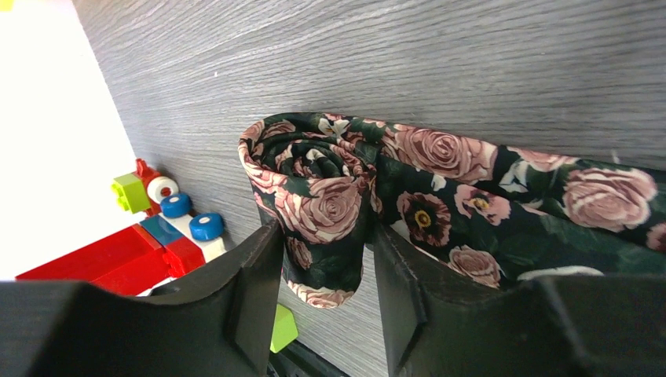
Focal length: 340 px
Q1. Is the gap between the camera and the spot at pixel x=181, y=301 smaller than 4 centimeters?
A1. No.

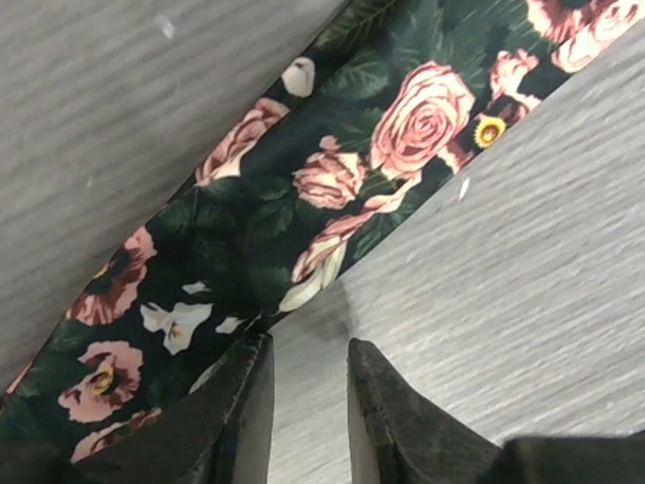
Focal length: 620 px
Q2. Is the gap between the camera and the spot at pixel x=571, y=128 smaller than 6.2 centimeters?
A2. No.

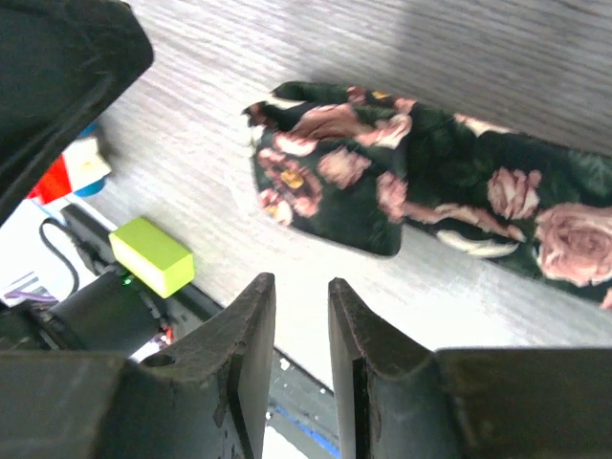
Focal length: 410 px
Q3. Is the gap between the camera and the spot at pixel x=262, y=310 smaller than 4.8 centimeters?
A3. No.

